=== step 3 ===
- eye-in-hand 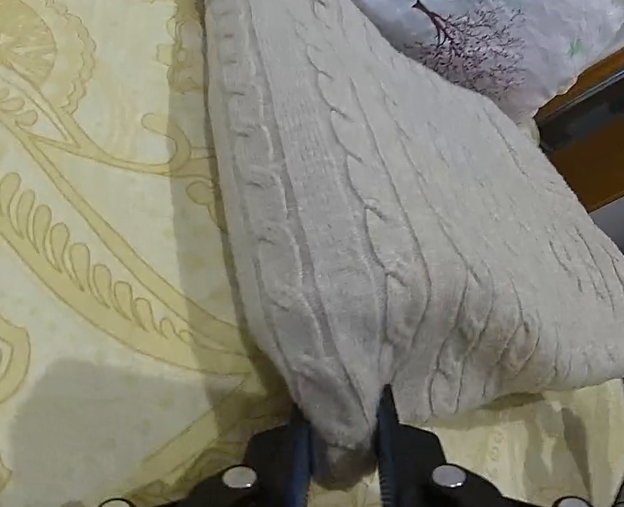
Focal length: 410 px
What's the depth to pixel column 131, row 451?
9.1 cm
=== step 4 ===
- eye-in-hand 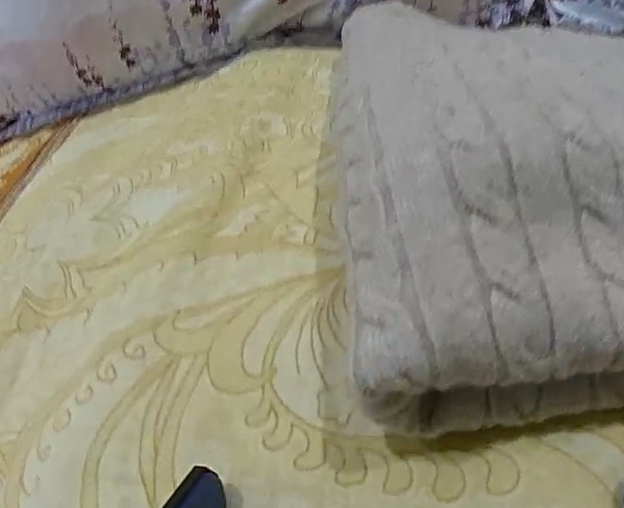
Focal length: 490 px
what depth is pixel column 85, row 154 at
28.2 cm
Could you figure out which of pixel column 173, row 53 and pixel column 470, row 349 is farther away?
pixel column 173, row 53
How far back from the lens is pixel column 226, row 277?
17.0 cm
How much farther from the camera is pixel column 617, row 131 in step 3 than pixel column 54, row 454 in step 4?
112.5 cm
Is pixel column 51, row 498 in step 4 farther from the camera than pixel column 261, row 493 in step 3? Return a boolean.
true
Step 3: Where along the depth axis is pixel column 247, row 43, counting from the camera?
13.5 cm
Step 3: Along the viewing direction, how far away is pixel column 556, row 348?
14.4 cm
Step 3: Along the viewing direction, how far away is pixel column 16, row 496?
6.7 cm
